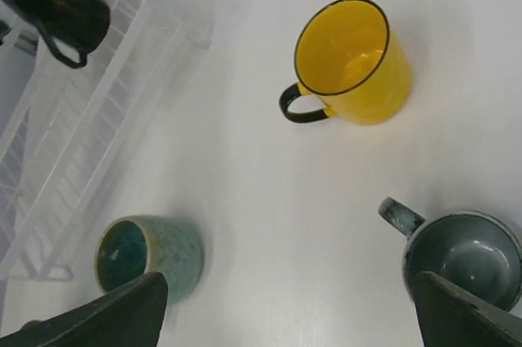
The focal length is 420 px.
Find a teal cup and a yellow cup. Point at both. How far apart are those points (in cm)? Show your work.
Teal cup: pixel (126, 240), depth ≈ 49.8 cm
Yellow cup: pixel (350, 59), depth ≈ 41.9 cm
Gap across the image ≈ 31.7 cm
Depth gap = 49.8 - 41.9 = 7.9 cm
Distance = √(gap across the image² + depth gap²) = √(31.7² + 7.9²) = 32.7 cm
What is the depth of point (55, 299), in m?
0.63
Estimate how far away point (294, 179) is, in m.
0.45
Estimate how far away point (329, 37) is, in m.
0.39
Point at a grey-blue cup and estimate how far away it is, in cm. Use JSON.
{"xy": [469, 248], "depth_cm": 34.2}
